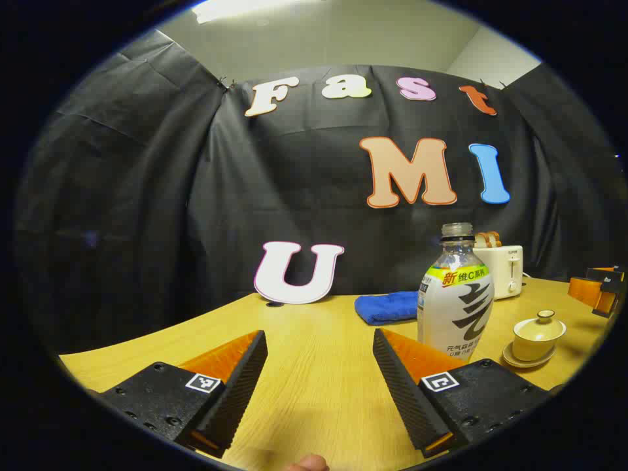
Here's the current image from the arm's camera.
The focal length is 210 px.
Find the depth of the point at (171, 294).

About 62.3 cm.

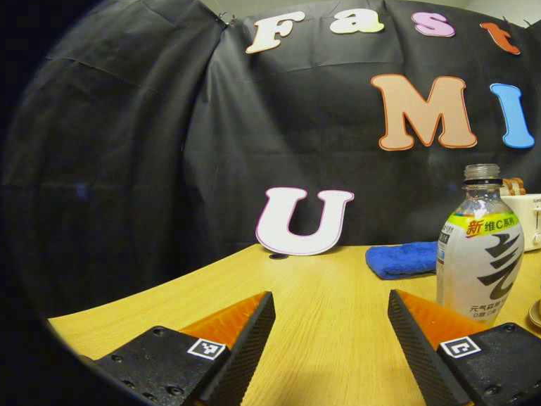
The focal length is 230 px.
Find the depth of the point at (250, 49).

About 71.8 cm.

